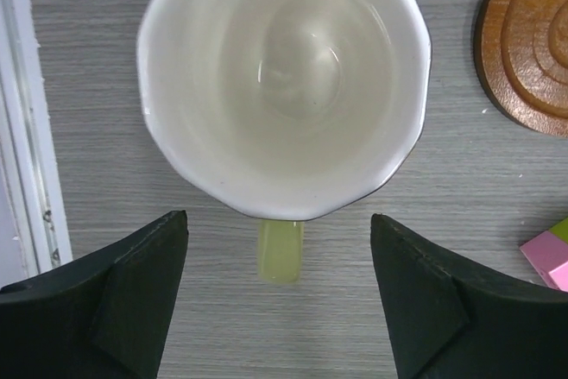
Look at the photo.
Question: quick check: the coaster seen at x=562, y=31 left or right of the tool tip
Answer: Right

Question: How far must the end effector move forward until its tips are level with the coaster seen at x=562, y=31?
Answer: Roughly 3.9 in

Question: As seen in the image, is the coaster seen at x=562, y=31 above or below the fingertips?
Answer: Above

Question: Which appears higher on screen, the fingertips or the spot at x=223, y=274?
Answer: The fingertips

